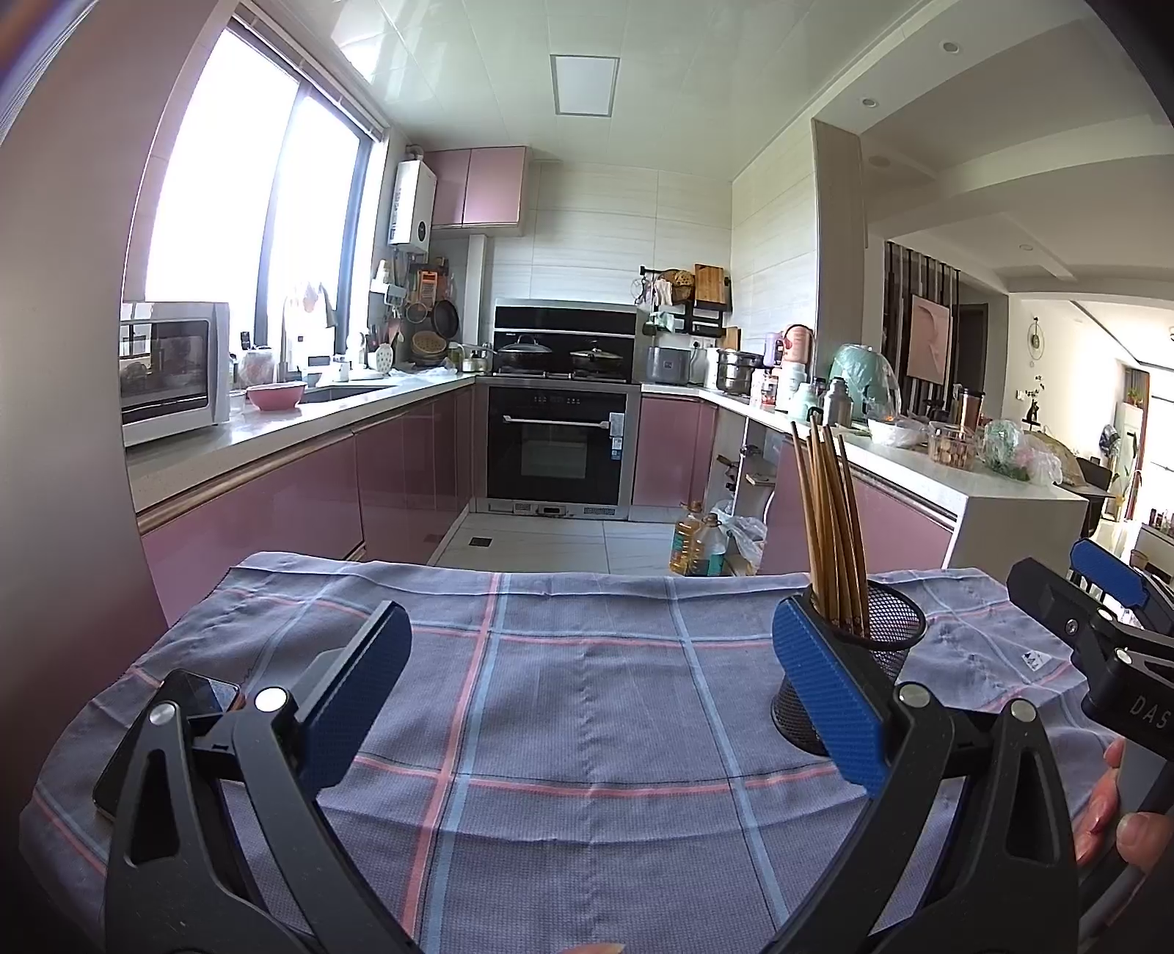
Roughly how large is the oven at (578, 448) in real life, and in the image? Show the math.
Physical span ≈ 85.0 cm
Endpoints: (483, 443), (635, 452)
Span in pixels = √((635 − 483)² + (452 − 443)²) = 152 px
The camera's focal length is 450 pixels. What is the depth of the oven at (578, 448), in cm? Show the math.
Distance = focal length × physical span / span in pixels = 450 × 85.0 / 152 = 251.6 cm
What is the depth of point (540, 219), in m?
2.67
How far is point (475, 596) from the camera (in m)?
0.41
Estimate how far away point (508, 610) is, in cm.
38.9
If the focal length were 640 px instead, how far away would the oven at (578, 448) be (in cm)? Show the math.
Distance = focal length × physical span / span in pixels = 640 × 85.0 / 152 = 357.9 cm
